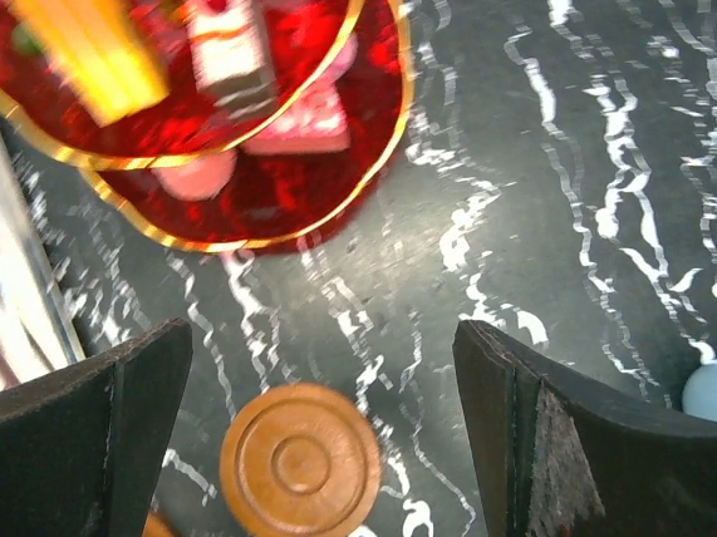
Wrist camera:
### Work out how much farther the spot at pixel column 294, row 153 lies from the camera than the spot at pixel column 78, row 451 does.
~272 millimetres.

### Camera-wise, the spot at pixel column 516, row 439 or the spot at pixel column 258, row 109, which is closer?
The spot at pixel column 516, row 439.

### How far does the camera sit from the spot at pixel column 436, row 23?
~364 millimetres.

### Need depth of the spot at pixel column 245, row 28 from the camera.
~206 millimetres.

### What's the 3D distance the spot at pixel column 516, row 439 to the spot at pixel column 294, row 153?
~292 millimetres.

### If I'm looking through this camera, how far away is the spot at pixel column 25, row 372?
~353 millimetres.

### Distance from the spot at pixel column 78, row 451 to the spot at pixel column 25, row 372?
~337 millimetres.

